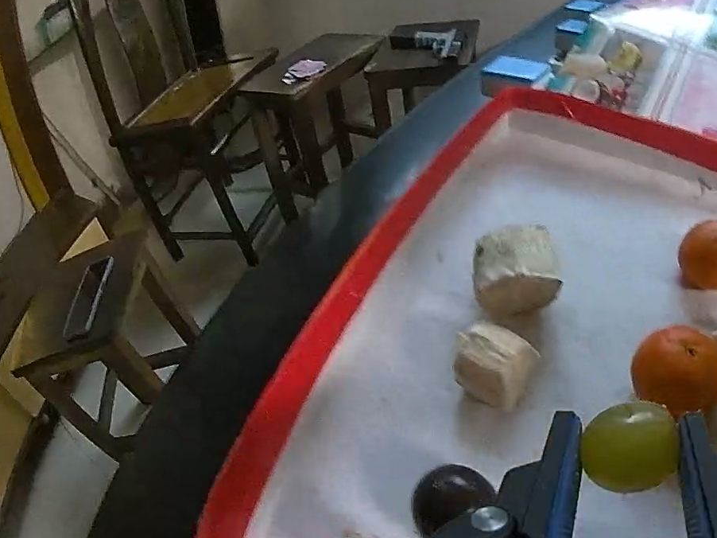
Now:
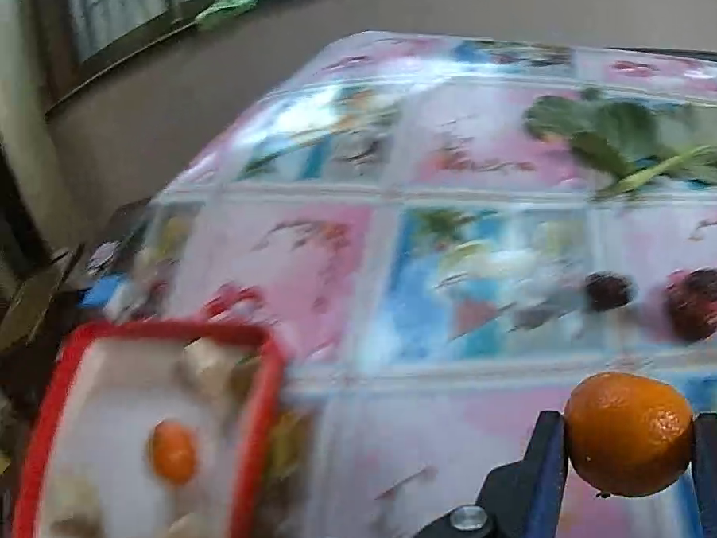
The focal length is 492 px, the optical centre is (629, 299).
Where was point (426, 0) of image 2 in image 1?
out of view
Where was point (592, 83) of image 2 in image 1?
out of view
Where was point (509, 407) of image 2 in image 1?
out of view
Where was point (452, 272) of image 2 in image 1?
out of view
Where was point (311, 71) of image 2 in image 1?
out of view
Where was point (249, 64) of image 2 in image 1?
out of view
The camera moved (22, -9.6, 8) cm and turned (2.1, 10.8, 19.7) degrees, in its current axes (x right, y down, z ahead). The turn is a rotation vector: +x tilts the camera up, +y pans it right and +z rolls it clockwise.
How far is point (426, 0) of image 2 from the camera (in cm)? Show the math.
In image 1: out of view, so can't triangulate
Estimated depth ≈ 98.1 cm
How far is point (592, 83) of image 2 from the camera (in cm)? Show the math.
In image 1: out of view, so can't triangulate
Estimated depth ≈ 42.1 cm
